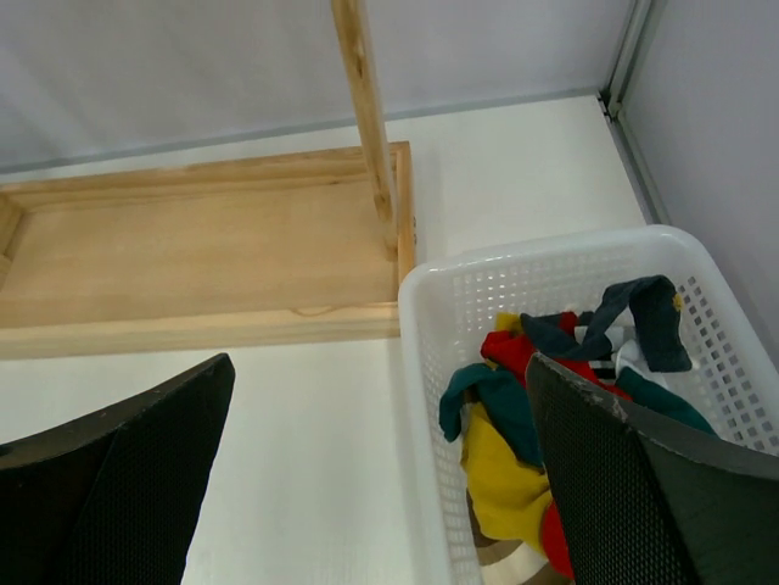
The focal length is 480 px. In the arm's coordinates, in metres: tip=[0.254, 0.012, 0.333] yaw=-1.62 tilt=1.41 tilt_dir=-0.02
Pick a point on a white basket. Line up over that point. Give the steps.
White basket: at (453, 297)
Where the gripper would land: (421, 481)
Error right in the image ≈ 0.033 m
Error up in the image ≈ 0.168 m
Image right, in the arm's axes = (cos(yaw), sin(yaw)) = (cos(-1.62), sin(-1.62)) = (-0.049, -0.999)
Image up, in the arm's axes = (-sin(yaw), cos(yaw)) = (0.999, -0.049)
Move = error right × image right + error up × image up = 0.033 × (-0.049, -0.999) + 0.168 × (0.999, -0.049) = (0.166, -0.041) m
Goal = tip + move = (0.254, 0.012) + (0.166, -0.041) = (0.420, -0.029) m
Length of the move = √(0.166² + (-0.041)²) = 0.171 m
Lined up before the move (within 0.02 m)? 0.171 ≥ 0.02, so no
